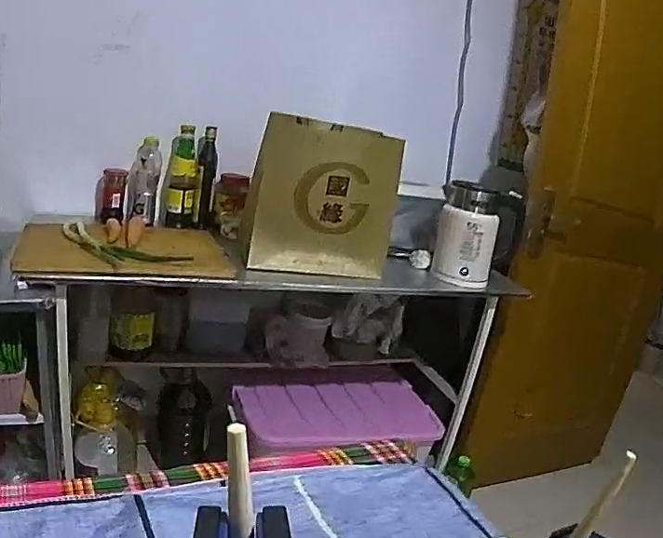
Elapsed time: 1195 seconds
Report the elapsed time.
1195 seconds
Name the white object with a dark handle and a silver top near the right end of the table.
An electric kettle
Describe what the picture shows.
A metal kitchen table against a pale wall holds a cutting board with vegetables, several bottles and jars, a gold bag and a white kettle, with storage containers below, a wooden door to the right and a blue cloth in the foreground.
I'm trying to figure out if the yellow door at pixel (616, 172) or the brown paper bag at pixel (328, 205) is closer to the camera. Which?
brown paper bag
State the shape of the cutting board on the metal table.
Rectangular
